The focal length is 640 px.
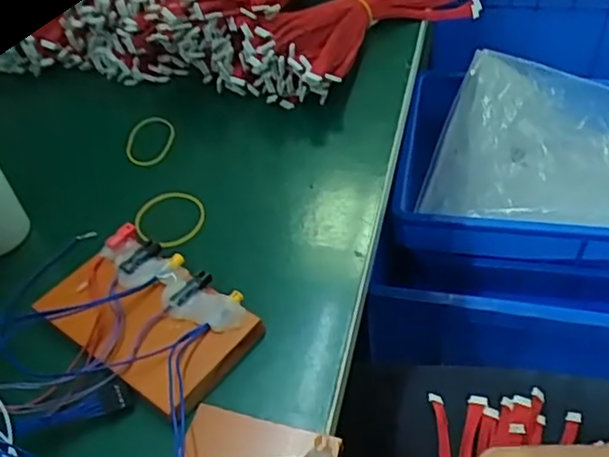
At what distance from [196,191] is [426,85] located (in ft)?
1.828

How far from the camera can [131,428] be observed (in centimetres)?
33.2

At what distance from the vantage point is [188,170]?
0.461m

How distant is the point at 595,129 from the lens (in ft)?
2.704

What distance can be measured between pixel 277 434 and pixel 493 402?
0.603 ft

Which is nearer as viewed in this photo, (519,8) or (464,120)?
(464,120)

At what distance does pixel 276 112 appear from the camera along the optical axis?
1.679 feet

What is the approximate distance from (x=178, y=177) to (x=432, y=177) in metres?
0.458

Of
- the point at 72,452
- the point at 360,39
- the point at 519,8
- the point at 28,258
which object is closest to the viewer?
the point at 72,452

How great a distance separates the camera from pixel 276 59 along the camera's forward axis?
1.571 ft

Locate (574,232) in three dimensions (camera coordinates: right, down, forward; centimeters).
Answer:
(29.4, 0.4, 70.0)

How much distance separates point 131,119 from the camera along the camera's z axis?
1.702 ft

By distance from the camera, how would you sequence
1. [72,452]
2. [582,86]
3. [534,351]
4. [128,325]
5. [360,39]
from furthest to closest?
[582,86]
[534,351]
[360,39]
[128,325]
[72,452]

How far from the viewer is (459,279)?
2.550ft

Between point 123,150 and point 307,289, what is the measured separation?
202 mm

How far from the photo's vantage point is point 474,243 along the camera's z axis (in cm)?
75.2

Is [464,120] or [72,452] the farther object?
[464,120]

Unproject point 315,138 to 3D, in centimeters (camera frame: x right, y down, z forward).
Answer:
(0.8, -6.8, 48.0)

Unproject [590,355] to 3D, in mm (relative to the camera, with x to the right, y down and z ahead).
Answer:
(326, 145, 733)

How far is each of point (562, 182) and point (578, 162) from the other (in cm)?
3.5

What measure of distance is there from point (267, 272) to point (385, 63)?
0.232 m

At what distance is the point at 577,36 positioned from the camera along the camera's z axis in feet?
3.787

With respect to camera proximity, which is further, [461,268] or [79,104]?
[461,268]
